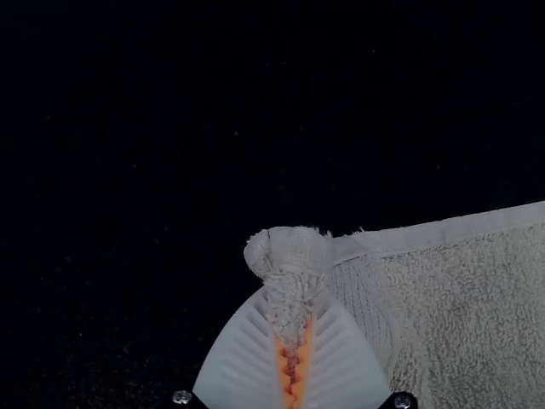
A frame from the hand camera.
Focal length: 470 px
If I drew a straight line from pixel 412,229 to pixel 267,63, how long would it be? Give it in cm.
9.3 cm
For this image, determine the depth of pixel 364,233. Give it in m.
0.156 m
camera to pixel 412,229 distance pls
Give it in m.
0.156 m
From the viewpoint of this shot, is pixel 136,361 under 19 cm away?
yes
